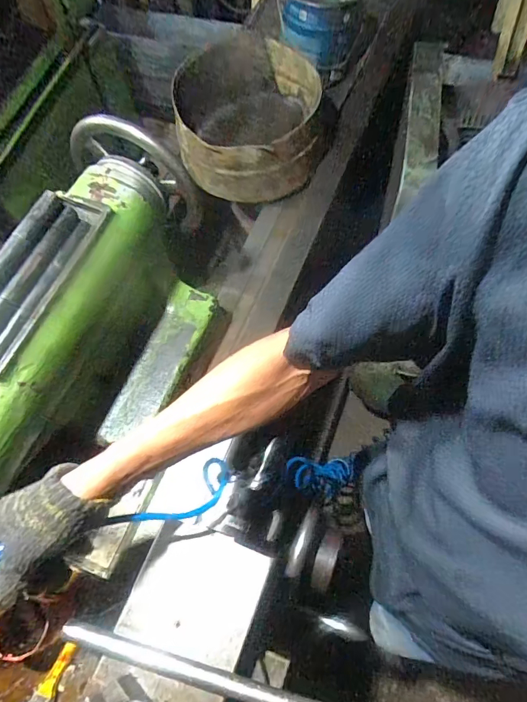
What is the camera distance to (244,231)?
103.9 cm

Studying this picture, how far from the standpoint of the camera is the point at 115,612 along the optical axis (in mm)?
499

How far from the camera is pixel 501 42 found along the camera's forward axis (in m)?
1.513

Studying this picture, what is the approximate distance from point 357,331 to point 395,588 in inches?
15.51

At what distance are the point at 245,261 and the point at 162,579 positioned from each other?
0.780m

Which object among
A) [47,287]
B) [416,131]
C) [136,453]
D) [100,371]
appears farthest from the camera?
[416,131]

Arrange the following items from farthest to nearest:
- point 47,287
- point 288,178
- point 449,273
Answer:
1. point 288,178
2. point 47,287
3. point 449,273

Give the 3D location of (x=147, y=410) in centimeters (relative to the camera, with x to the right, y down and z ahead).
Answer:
(-17.5, 9.2, 64.4)

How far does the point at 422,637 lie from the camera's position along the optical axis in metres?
0.553

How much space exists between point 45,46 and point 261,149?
1.223 m

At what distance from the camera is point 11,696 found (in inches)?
18.43

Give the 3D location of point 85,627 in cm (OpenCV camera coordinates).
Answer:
(-18.9, 29.4, 42.9)

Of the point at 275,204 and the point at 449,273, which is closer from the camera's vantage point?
the point at 449,273

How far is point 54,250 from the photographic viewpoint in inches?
20.22

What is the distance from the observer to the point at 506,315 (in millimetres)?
238

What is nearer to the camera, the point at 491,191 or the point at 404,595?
the point at 491,191

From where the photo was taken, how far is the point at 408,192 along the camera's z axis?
0.968 meters

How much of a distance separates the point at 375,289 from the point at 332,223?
2.663 ft

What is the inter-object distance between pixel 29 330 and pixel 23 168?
50.02 inches

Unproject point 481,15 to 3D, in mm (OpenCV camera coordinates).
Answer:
(851, -1290, 1772)

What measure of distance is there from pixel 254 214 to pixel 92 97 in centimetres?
145.1

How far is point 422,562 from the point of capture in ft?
1.346

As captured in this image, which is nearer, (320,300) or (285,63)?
(320,300)
